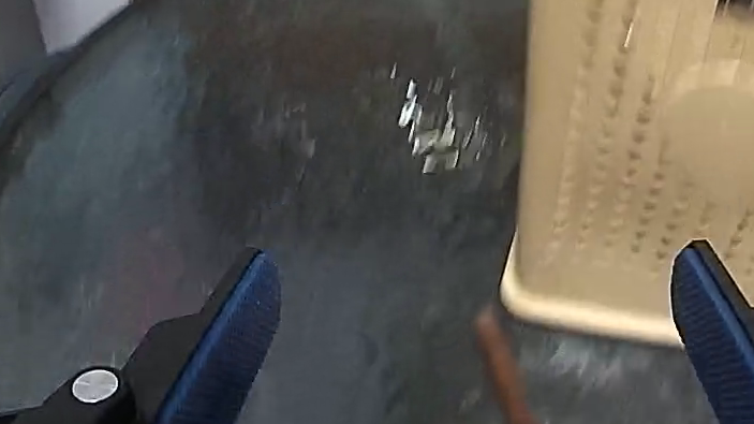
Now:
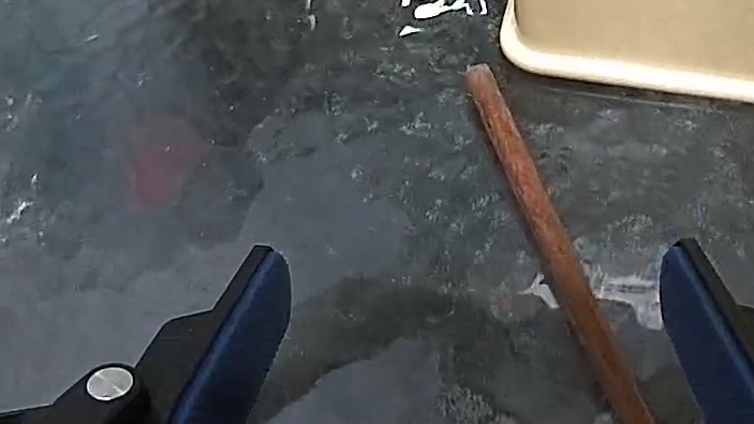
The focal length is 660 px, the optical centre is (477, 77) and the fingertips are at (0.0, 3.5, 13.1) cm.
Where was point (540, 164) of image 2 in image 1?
[528, 392]
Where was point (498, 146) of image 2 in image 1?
[497, 379]
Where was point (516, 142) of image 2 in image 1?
[512, 378]
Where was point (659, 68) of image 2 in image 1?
[625, 315]
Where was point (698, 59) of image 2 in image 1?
[657, 310]
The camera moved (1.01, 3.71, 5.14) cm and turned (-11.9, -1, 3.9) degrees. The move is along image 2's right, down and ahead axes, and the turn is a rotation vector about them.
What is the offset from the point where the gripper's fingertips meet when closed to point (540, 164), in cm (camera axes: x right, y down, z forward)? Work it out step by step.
Same point in image 1: (528, 392)
Lens distortion: too large to triangulate
Depth by eye ≈ 17.4 cm
Right of the camera = (x - centre x) * depth / focal length = (540 - 477) * 17.4 / 660 = 1.7 cm
Down from the camera = (y - centre y) * depth / focal length = (164 - 77) * 17.4 / 660 = 2.3 cm
Offset = (right, down, depth) - fingertips = (1.7, 2.3, 17.4) - (0.0, 3.5, 13.1) = (1.7, -1.2, 4.3) cm
Between the fingers? no
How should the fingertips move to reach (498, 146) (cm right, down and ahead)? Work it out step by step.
Same point in image 1: (497, 379)
Lens distortion: too large to triangulate
Depth by eye ≈ 17.2 cm
Right of the camera = (x - centre x) * depth / focal length = (498 - 477) * 17.2 / 660 = 0.5 cm
Down from the camera = (y - centre y) * depth / focal length = (146 - 77) * 17.2 / 660 = 1.8 cm
Offset = (right, down, depth) - fingertips = (0.5, 1.8, 17.2) - (0.0, 3.5, 13.1) = (0.5, -1.7, 4.1) cm
Between the fingers? no
